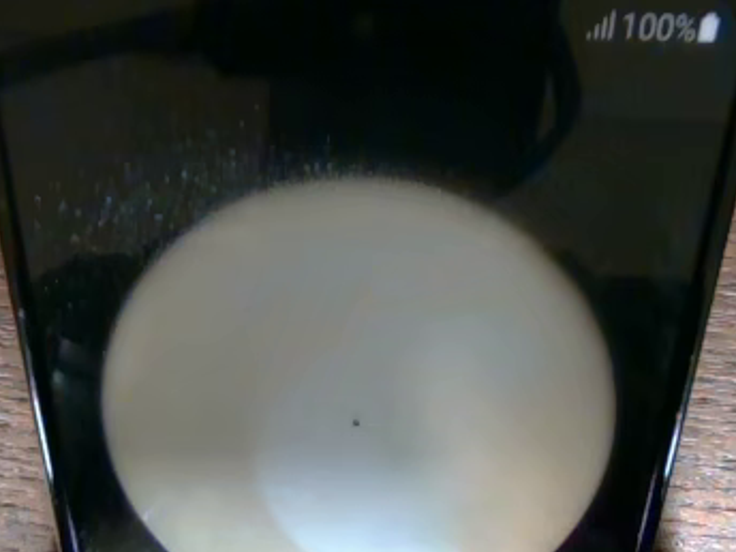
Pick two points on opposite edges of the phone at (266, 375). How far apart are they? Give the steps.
Real size ~ 7.4 cm
Opposite edges: (28, 375), (692, 375)
Apparent size = 692 - 28 = 664 px
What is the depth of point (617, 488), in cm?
8.2
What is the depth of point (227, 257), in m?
0.07
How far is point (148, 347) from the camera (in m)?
0.07
